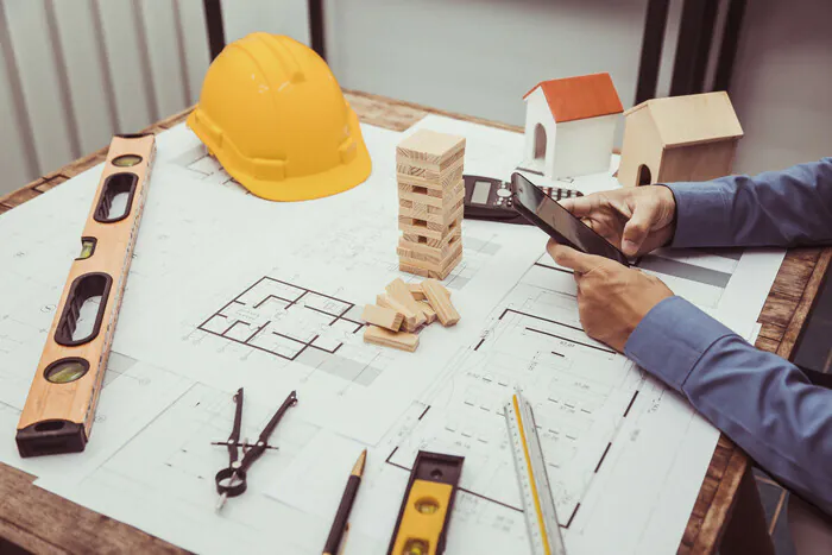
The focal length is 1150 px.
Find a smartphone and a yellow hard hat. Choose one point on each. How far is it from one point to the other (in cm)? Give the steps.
Smartphone: pixel (559, 220), depth ≈ 133.9 cm
Yellow hard hat: pixel (281, 121), depth ≈ 155.4 cm
Difference across the image ≈ 37.9 cm
Depth difference = 155.4 - 133.9 = 21.5 cm
Distance = √(difference across the image² + depth difference²) = √(37.9² + 21.5²) = 43.6 cm
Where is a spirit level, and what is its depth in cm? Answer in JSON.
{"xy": [88, 308], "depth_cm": 133.4}
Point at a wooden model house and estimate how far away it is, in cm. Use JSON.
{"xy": [679, 139], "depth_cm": 148.1}
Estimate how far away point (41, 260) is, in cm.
141.5
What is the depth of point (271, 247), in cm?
145.7
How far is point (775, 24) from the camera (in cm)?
203.0
